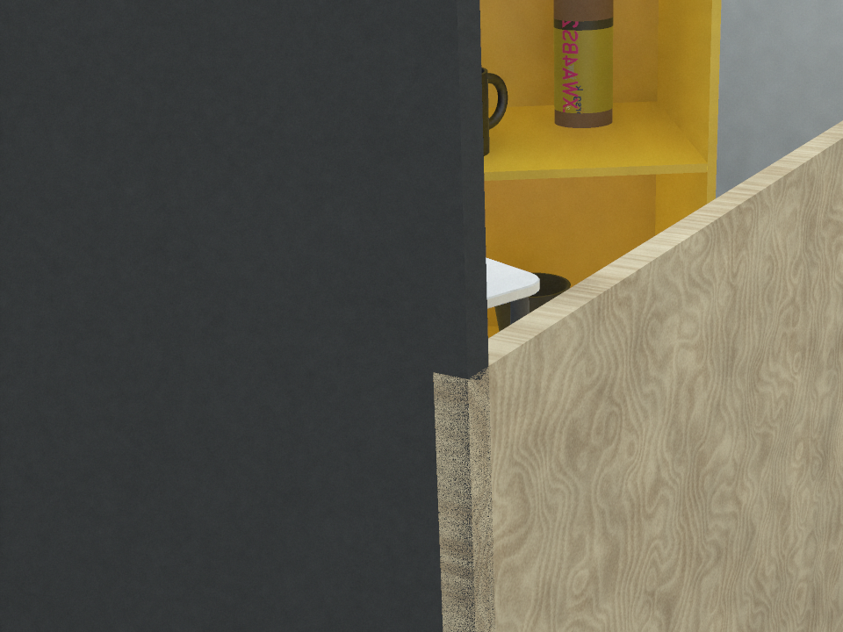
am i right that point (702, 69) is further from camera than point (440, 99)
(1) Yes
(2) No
1

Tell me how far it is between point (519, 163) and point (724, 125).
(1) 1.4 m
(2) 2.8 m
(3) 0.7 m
2

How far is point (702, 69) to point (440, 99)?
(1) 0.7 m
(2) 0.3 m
1

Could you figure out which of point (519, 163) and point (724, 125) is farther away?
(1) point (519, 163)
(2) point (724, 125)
2

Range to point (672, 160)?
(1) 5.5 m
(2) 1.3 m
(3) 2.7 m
2

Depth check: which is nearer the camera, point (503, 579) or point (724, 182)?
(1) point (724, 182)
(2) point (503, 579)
2

